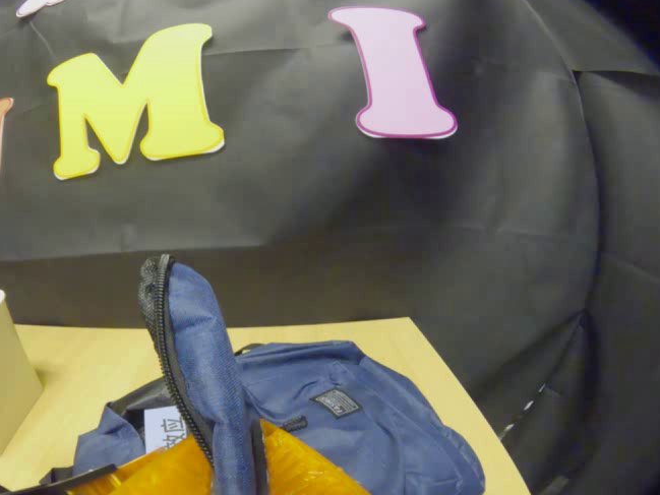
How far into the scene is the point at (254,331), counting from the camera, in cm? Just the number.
57.5
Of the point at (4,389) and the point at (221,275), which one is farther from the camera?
point at (221,275)
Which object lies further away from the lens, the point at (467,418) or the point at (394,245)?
point at (394,245)
